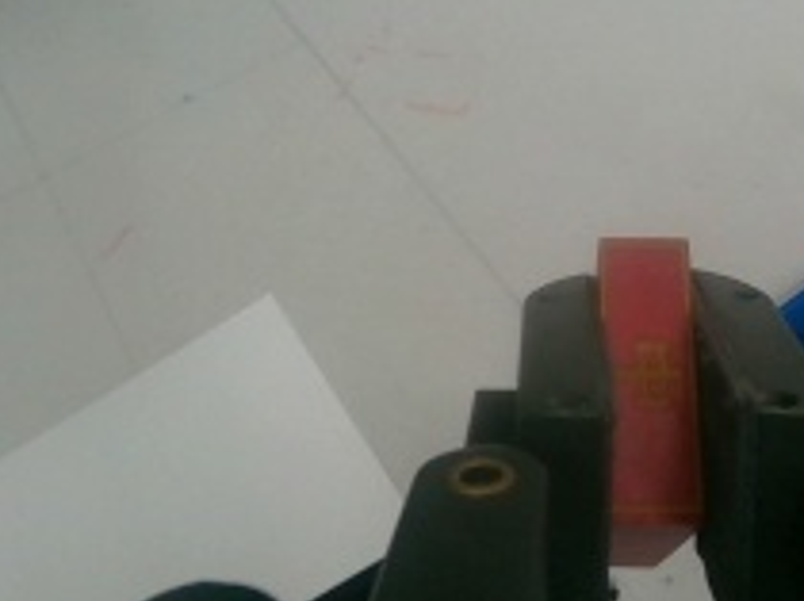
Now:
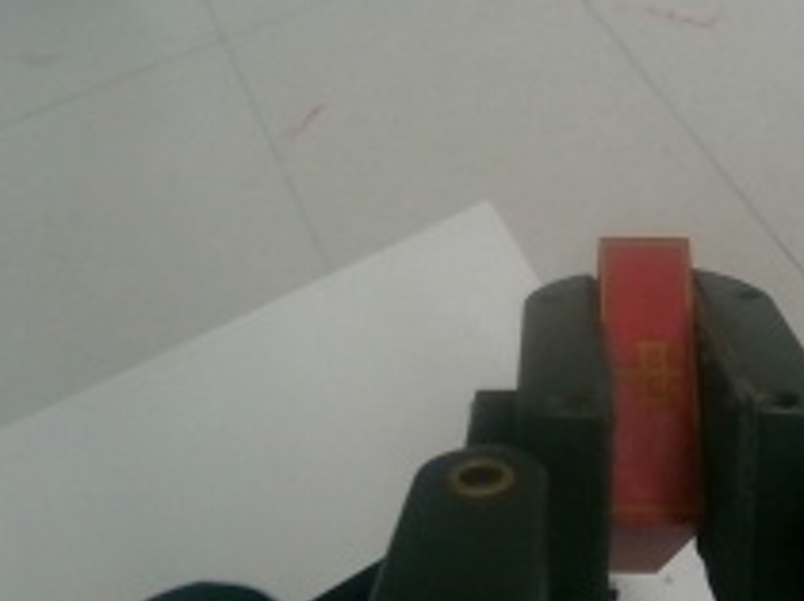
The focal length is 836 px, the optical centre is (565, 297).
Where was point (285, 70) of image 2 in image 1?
[98, 199]
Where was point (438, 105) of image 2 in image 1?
[230, 214]
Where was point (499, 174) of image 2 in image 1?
[282, 268]
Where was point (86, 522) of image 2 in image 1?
out of view
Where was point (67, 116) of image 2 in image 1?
out of view
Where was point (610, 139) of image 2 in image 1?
[376, 225]
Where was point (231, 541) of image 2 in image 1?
out of view
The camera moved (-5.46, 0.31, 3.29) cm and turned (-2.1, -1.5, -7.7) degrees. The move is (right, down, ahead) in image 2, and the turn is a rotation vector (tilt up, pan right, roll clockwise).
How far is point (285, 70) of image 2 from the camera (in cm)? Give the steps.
In image 1: (98, 199)
Lens distortion: small
With the camera's turn undone = (98, 199) rotated by (2.1, 1.5, 7.7) degrees = (143, 110)
Shift in x = 143 - 285 = -142 px
Pixels from centre = 143 - 565 = -422 px
Depth = (focal length * move right - pixels from centre * move ahead) / shift = (836 * (-5.46) - (-422) * 3.29) / (-142) = (-4564.56 - (-1388.38)) / (-142) = -3176.18 / (-142) = 22.4 cm
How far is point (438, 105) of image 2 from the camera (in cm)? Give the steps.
In image 1: (230, 214)
Lens distortion: small
With the camera's turn undone = (230, 214) rotated by (2.1, 1.5, 7.7) degrees = (269, 141)
Shift in x = 269 - 438 = -169 px
Pixels from centre = 269 - 565 = -296 px
Depth = (focal length * move right - pixels from centre * move ahead) / shift = (836 * (-5.46) - (-296) * 3.29) / (-169) = (-4564.56 - (-973.84)) / (-169) = -3590.72 / (-169) = 21.2 cm
